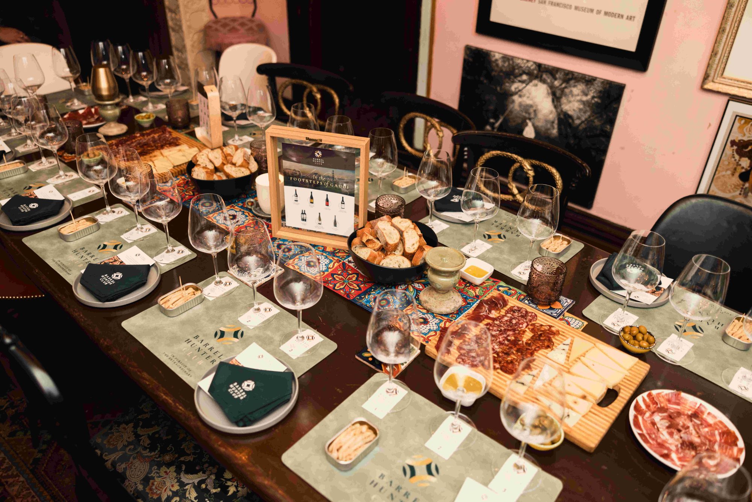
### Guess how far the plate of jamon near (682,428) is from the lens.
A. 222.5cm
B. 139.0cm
B. 139.0cm

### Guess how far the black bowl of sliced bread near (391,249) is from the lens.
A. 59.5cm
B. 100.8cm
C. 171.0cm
C. 171.0cm

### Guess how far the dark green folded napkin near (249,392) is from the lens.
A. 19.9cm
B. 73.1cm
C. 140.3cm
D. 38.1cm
C. 140.3cm

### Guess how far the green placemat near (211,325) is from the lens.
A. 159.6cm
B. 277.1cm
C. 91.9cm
A. 159.6cm

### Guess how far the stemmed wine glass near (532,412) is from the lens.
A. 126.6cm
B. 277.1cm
A. 126.6cm

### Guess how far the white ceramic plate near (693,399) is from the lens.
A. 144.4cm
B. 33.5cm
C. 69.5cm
A. 144.4cm

